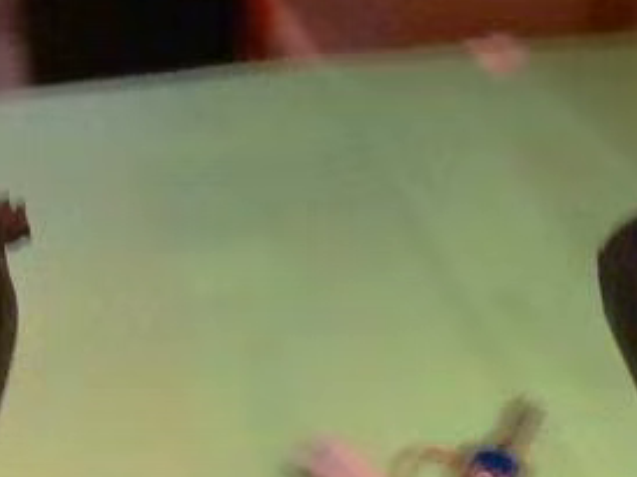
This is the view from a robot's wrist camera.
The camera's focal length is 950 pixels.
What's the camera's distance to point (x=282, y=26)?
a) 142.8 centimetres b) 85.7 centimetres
b)

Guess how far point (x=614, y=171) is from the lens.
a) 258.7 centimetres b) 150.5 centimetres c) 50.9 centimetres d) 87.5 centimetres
c)

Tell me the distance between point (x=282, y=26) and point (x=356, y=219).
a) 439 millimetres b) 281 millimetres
a)

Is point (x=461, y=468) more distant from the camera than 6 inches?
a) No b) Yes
b)

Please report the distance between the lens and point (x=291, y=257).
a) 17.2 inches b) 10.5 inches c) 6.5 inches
a)

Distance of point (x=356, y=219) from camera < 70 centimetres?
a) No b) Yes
b)

